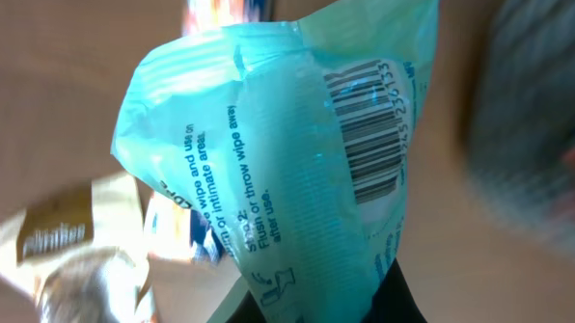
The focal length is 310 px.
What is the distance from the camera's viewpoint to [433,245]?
0.318 m

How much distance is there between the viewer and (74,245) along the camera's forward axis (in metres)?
0.312

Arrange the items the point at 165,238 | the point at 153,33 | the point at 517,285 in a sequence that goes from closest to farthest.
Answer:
the point at 165,238
the point at 517,285
the point at 153,33

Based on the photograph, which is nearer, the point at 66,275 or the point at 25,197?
the point at 66,275

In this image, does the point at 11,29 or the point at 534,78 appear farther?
the point at 11,29

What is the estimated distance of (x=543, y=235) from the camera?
309 mm

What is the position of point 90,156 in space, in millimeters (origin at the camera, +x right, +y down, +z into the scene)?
(-221, -6, 355)

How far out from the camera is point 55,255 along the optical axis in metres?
0.305

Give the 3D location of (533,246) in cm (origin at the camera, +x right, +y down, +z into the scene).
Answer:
(25.0, 8.7, 30.9)

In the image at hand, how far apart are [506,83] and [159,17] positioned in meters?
0.382

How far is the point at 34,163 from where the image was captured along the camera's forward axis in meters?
0.361

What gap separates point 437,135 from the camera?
0.322 m

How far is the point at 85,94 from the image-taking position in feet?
1.178

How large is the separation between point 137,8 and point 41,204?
0.242 metres

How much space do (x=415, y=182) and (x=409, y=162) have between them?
22 millimetres

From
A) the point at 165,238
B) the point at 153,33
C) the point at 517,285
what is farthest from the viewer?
the point at 153,33

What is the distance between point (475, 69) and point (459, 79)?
0.063ft

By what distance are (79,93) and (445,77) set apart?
15.94 inches

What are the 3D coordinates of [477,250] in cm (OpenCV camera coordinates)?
(19.5, 9.1, 31.4)

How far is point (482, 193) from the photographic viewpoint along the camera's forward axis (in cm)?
31.5

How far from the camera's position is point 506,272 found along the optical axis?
1.019ft

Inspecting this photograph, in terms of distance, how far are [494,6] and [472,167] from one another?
0.174 metres

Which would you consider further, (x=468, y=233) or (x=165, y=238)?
(x=468, y=233)
